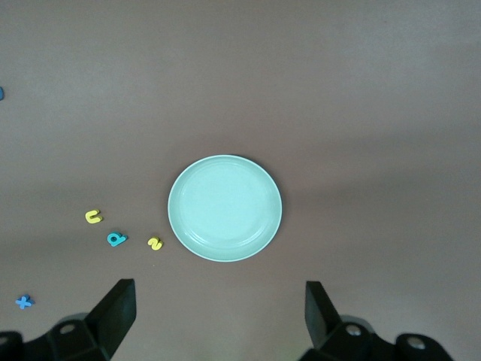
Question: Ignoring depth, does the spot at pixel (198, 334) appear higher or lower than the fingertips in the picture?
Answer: Lower

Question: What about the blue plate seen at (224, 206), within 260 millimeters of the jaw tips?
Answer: No

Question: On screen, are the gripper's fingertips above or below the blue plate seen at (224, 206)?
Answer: Below

